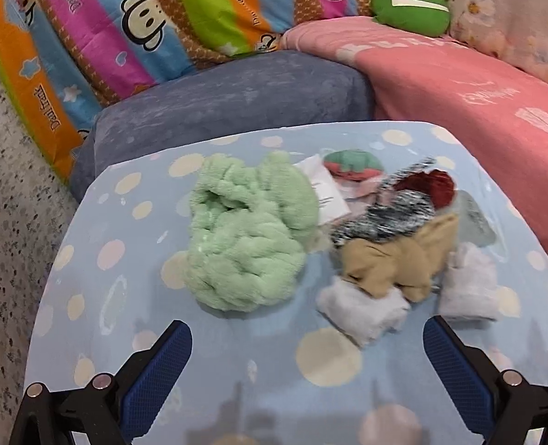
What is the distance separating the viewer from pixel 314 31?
81.7 centimetres

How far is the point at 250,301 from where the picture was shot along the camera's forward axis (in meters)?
0.22

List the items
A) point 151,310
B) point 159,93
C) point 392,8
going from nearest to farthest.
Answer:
point 151,310 → point 159,93 → point 392,8

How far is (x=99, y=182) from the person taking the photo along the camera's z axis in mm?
455

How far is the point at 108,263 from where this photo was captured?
31.3cm

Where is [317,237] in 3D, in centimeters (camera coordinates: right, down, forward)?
(4.5, 1.6, 29.4)

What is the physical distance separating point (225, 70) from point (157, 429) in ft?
2.94

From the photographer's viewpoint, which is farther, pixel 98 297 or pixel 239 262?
pixel 98 297

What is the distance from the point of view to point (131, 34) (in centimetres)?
58.5

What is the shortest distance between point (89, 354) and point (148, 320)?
0.280 feet

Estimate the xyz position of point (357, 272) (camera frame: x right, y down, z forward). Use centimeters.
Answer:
(6.5, 3.9, 21.3)

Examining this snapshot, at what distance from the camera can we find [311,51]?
80.0 centimetres

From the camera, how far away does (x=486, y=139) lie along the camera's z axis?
0.41 meters

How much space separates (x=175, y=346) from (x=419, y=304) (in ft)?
0.71

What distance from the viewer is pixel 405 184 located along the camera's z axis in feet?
0.87

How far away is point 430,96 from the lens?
0.50m

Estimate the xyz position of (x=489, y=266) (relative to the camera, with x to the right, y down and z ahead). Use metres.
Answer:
(0.190, 0.037, 0.196)

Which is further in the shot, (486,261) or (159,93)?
(159,93)

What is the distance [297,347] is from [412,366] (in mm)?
100

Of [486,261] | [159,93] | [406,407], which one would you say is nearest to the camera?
[406,407]

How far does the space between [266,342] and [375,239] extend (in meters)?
0.13

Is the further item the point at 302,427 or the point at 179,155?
the point at 179,155

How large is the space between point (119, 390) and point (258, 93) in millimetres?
663
